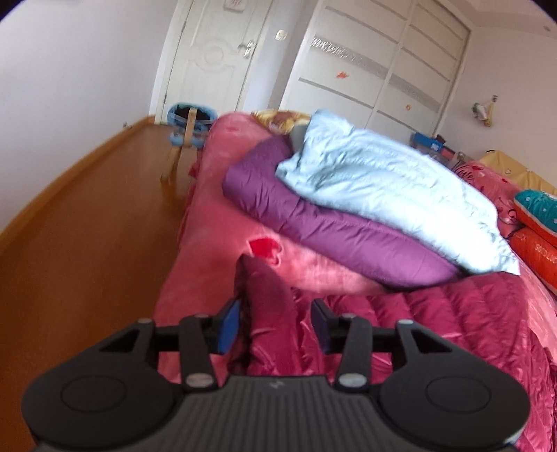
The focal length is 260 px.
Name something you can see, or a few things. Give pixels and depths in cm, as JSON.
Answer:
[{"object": "bed", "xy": [209, 215], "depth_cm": 32.0}]

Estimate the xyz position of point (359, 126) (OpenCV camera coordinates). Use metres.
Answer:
(0.696, -1.002, 1.975)

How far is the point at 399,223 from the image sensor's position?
26.8 centimetres

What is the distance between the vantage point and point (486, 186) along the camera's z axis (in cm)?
112.3

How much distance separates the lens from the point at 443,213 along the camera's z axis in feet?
0.863

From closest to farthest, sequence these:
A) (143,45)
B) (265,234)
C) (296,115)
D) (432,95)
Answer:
1. (265,234)
2. (296,115)
3. (143,45)
4. (432,95)

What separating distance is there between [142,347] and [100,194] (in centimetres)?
130.5

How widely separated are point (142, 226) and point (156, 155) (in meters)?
0.809

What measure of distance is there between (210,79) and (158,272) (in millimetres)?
1984

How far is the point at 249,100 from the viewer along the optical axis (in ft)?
6.974

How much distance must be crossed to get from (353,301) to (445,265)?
149 mm

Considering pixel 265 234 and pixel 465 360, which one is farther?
pixel 265 234

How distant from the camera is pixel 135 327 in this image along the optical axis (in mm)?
84

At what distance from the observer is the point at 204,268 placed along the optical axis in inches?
9.50

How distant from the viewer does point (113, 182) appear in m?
1.152

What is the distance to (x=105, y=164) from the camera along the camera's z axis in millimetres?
1279

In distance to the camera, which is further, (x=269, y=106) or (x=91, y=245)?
(x=269, y=106)

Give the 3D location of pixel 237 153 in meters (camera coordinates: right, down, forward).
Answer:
(-0.085, -0.196, 0.534)
